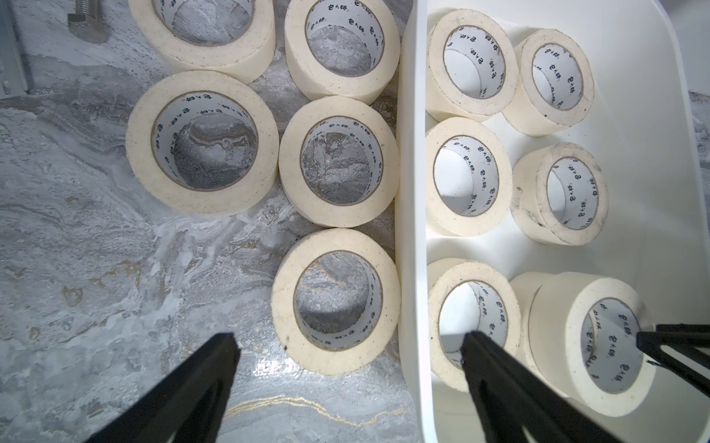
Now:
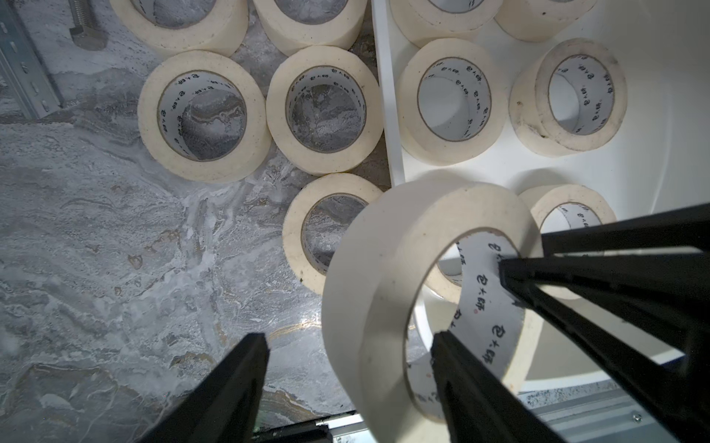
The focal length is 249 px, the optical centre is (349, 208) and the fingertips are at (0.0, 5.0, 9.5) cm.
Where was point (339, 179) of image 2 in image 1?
[346, 235]
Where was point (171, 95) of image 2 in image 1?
[174, 110]
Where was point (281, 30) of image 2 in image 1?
[310, 74]
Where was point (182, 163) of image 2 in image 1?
[170, 188]
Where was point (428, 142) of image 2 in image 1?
[439, 212]
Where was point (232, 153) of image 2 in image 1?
[232, 187]
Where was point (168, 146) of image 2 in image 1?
[157, 166]
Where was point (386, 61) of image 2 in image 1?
[421, 130]
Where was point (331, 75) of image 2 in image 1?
[350, 126]
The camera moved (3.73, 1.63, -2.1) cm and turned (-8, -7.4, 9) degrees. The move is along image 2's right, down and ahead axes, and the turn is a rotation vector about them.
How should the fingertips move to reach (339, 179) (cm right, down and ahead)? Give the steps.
In image 1: (346, 235)
Lens distortion: small
Without the rotation = (346, 235) rotated by (8, 7.4, -9) degrees = (380, 198)
Shift in x = 380 - 339 = 41 px
Pixels from centre = 380 - 349 = 31 px
Depth = (focal length * move right - pixels from centre * move ahead) / shift = (249 * 3.73 - 31 * (-2.1)) / 41 = (928.77 - (-65.1)) / 41 = 993.87 / 41 = 24.2 cm
Right of the camera = (x - centre x) * depth / focal length = (339 - 349) * 24.2 / 249 = -1.0 cm
Down from the camera = (y - centre y) * depth / focal length = (179 - 208) * 24.2 / 249 = -2.8 cm
Offset = (right, down, depth) - fingertips = (-1.0, -2.8, 24.2) - (0.0, 5.0, 9.5) = (-1.0, -7.8, 14.7) cm
Between the fingers? no
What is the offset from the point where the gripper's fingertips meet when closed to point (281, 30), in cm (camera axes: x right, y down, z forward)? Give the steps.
In image 1: (310, 74)
Lens distortion: small
Without the rotation = (310, 74) rotated by (8, 7.4, -9) degrees = (316, 34)
Shift in x = 316 - 281 = 35 px
Pixels from centre = 316 - 349 = -33 px
Depth = (focal length * move right - pixels from centre * move ahead) / shift = (249 * 3.73 - (-33) * (-2.1)) / 35 = (928.77 - 69.3) / 35 = 859.47 / 35 = 24.6 cm
Right of the camera ≈ -6.7 cm
Down from the camera ≈ -16.5 cm
Offset = (right, down, depth) - fingertips = (-6.7, -16.5, 24.6) - (0.0, 5.0, 9.5) = (-6.7, -21.5, 15.1) cm
Between the fingers? no
